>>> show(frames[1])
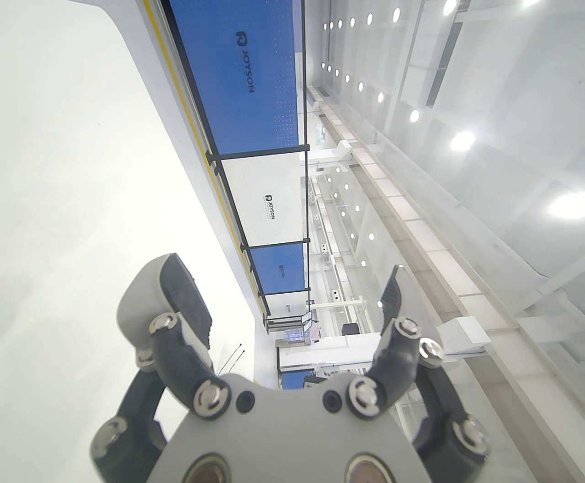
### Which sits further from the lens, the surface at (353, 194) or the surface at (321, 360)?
surface at (353, 194)

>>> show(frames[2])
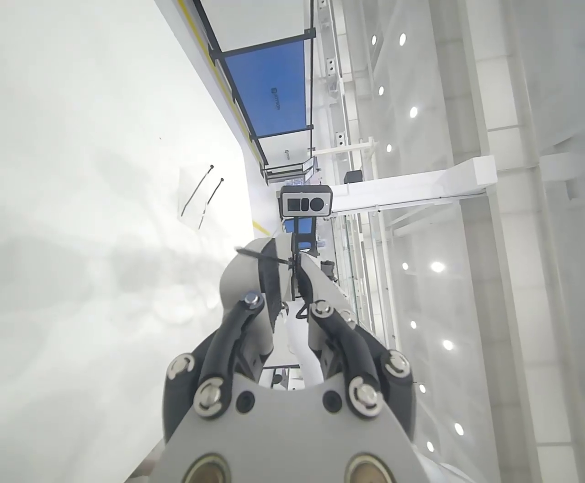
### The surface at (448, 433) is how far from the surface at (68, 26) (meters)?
5.32

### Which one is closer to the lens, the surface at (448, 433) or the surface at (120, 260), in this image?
surface at (120, 260)

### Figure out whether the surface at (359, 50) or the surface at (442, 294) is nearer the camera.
surface at (442, 294)

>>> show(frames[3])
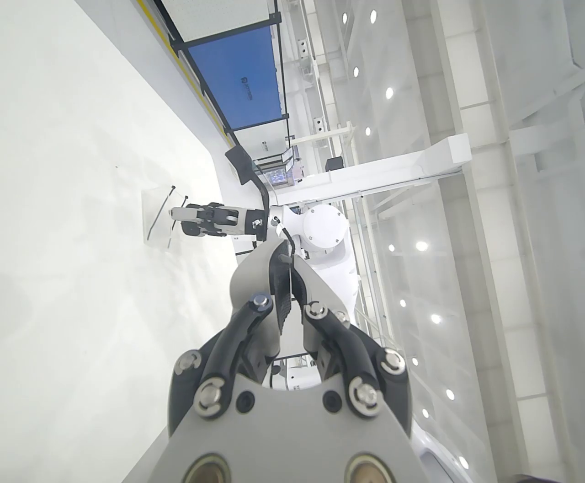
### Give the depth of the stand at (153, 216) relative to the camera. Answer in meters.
0.34

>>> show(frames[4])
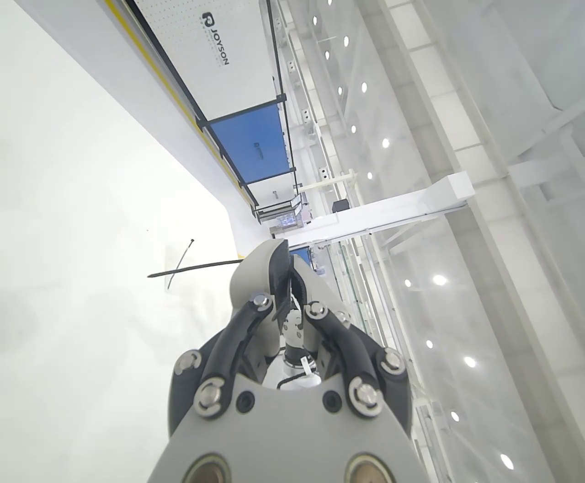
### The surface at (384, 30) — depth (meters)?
3.33

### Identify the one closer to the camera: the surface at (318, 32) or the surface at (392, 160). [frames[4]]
surface at (392, 160)

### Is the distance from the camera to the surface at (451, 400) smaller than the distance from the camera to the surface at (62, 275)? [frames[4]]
no

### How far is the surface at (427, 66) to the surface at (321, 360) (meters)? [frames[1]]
4.92

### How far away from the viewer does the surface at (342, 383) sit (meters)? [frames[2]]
0.06

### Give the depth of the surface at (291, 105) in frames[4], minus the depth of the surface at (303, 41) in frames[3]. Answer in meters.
0.71

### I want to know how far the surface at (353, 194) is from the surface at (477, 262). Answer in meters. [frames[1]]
3.05

